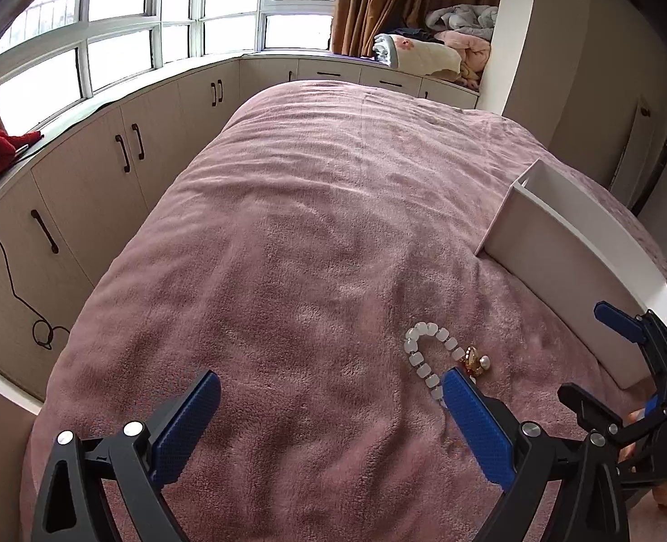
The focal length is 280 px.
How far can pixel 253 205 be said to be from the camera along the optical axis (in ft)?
0.884

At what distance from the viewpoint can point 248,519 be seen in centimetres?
10.5

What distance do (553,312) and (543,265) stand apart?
5.8 centimetres

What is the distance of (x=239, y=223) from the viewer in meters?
0.253

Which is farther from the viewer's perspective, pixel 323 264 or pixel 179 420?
pixel 323 264

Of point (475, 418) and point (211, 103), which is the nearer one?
point (475, 418)

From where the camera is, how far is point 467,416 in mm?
84

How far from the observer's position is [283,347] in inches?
7.16

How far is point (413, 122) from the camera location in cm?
51.6

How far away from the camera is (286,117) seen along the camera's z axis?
0.449 m

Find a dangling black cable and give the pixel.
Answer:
(10, 280)

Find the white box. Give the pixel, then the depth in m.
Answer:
(566, 253), 0.203 m

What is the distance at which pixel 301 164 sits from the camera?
0.333 m

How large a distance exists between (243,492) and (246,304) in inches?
5.15

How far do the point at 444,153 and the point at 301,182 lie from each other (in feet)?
0.911

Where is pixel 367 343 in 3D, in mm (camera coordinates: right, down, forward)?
(24, 51, 192)

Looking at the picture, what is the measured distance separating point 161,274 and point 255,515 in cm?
19.5

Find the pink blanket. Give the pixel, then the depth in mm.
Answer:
[304,230], 255 mm

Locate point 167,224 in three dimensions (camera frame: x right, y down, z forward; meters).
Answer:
(-0.173, -0.052, 0.252)

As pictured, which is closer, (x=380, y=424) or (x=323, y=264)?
(x=380, y=424)
